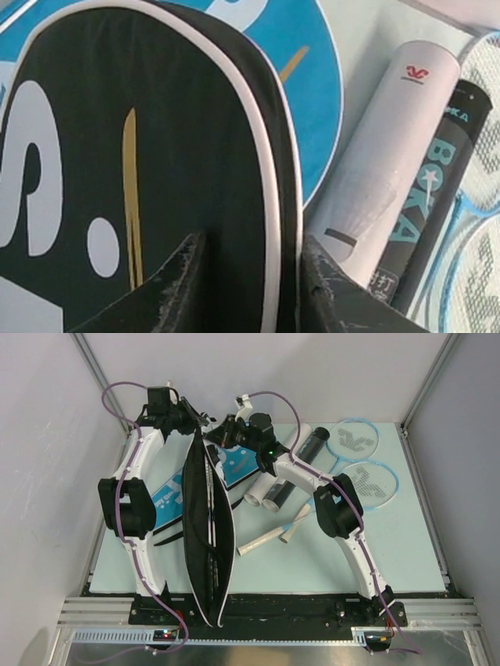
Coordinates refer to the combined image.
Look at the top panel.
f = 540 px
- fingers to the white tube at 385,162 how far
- Approximately 318 mm.
